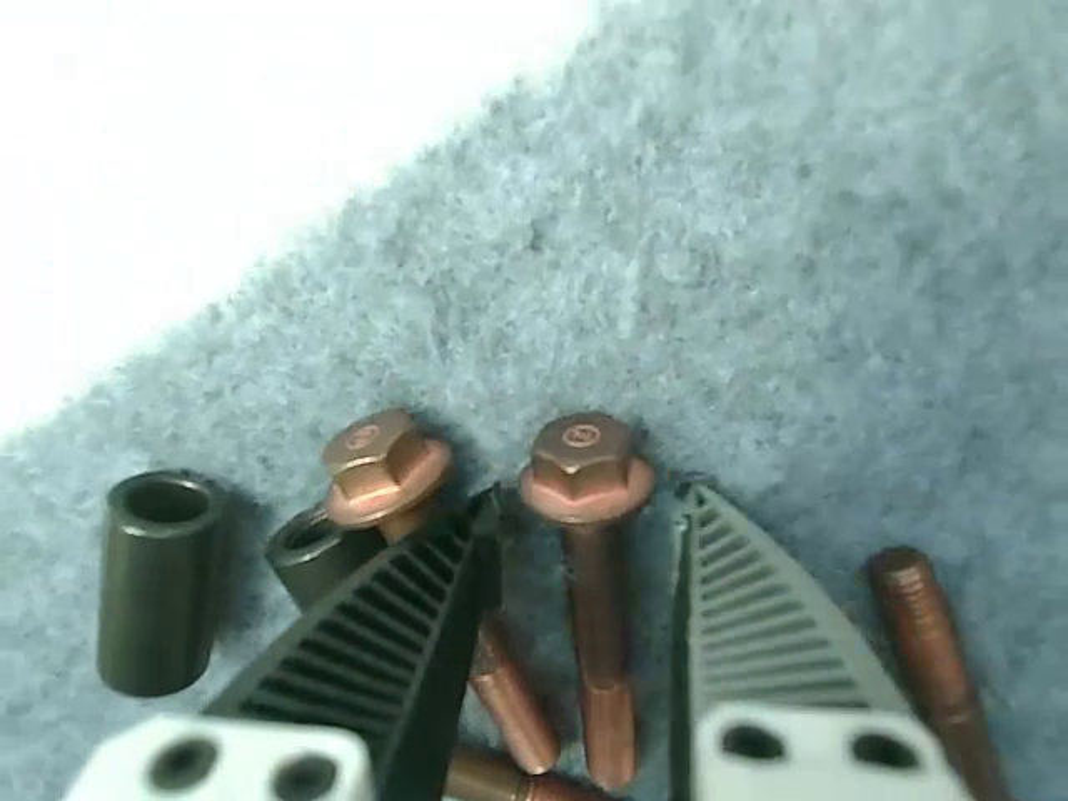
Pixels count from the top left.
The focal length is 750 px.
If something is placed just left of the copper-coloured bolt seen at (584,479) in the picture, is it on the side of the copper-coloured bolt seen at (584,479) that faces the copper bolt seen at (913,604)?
No.

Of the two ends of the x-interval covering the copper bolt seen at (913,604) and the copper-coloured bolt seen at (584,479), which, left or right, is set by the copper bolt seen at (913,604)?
Right.

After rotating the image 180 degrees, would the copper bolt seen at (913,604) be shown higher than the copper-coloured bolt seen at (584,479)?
Yes.

